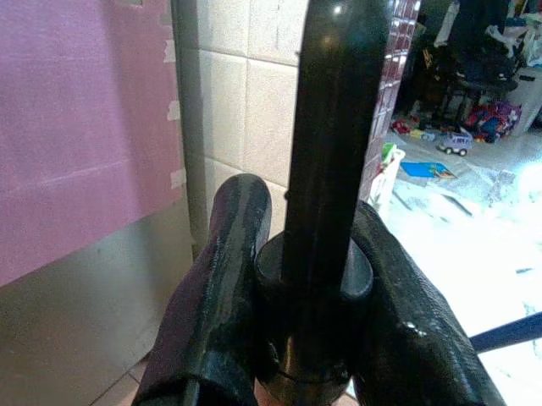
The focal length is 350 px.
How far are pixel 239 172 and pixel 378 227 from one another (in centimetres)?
68.1

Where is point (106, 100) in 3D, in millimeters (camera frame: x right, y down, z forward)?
(-247, -149, 504)

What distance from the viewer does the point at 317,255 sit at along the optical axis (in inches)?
2.27

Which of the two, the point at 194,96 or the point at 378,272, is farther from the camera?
the point at 194,96

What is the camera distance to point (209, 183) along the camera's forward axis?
822mm

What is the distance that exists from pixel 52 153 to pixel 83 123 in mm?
58

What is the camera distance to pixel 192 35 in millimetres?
665

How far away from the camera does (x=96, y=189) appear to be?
1.756 ft

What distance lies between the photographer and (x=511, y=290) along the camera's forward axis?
1.173m

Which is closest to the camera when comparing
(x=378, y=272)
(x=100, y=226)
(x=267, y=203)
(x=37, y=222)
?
(x=378, y=272)

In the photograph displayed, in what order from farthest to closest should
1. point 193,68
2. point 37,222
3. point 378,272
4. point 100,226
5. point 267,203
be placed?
1. point 193,68
2. point 100,226
3. point 37,222
4. point 267,203
5. point 378,272

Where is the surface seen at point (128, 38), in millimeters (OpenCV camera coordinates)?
(-215, -240, 505)

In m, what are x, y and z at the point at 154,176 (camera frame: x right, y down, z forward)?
(-0.219, -0.046, 0.628)

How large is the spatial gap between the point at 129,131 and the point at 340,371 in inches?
22.20

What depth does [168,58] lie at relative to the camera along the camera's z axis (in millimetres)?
575

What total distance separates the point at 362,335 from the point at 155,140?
23.57 inches

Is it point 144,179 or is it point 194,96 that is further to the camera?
point 194,96

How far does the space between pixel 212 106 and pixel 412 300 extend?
705 millimetres

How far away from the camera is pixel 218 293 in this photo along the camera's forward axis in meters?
0.061

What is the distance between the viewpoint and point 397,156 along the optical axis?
1114 millimetres

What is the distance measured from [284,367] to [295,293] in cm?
1.9

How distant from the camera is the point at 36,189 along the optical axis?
46.0 cm

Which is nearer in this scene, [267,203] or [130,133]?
[267,203]
